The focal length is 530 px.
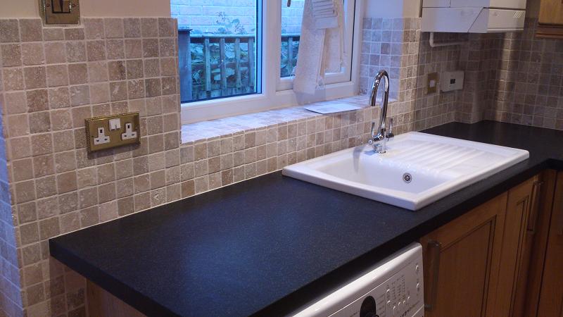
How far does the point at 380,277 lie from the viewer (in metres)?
1.22

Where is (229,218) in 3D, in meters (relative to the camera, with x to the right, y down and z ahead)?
(-0.14, 0.16, 1.41)

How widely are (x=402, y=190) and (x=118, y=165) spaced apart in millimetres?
1036

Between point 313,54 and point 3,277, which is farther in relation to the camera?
point 313,54

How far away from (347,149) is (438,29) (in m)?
0.70

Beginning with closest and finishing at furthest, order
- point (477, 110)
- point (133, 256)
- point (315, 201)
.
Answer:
1. point (133, 256)
2. point (315, 201)
3. point (477, 110)

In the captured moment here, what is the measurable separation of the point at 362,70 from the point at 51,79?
1498 mm

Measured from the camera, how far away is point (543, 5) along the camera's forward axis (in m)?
2.21

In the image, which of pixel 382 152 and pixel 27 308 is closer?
pixel 27 308

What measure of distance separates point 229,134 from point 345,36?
3.03 feet

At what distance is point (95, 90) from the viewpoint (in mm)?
1267

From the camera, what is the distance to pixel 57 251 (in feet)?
4.00

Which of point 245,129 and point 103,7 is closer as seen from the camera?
point 103,7

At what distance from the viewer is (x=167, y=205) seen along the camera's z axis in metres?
1.49

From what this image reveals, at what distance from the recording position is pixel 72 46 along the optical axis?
1.20m

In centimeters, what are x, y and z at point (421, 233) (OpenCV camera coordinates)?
(37, 20, 140)

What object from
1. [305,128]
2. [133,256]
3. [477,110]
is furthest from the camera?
[477,110]

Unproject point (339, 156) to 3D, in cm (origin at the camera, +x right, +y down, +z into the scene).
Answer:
(21, -1, 195)

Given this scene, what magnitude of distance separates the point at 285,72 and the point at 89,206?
3.46 feet

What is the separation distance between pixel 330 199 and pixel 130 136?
0.60 metres

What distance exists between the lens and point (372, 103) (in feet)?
6.00

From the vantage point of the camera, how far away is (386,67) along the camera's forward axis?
230cm

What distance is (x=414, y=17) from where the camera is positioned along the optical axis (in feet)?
7.45
